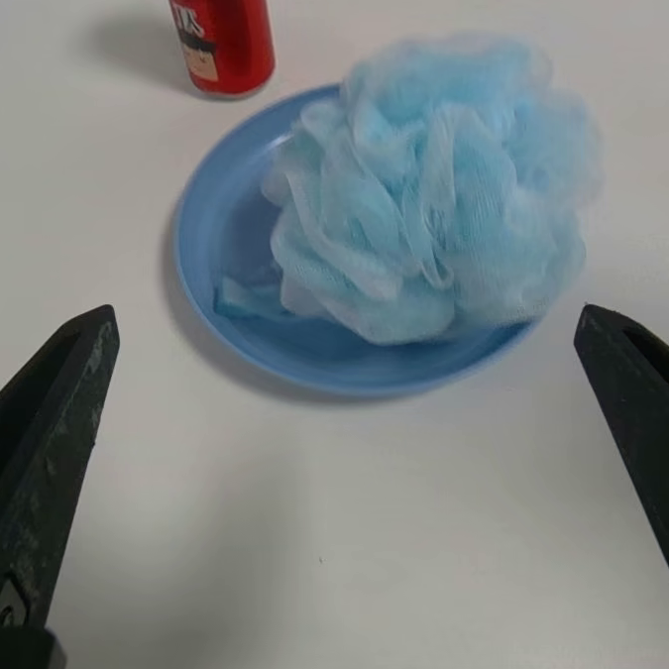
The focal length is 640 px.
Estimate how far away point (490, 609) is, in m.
0.251
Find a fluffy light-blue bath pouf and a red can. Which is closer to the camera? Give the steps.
Fluffy light-blue bath pouf: pixel (432, 182), depth ≈ 22.6 cm
Red can: pixel (217, 32), depth ≈ 37.3 cm
Compare the depths: 22.6 < 37.3
Closer: fluffy light-blue bath pouf
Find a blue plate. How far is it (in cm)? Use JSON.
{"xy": [215, 238], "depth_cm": 34.9}
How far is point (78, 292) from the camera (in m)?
0.354
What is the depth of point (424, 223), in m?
0.230
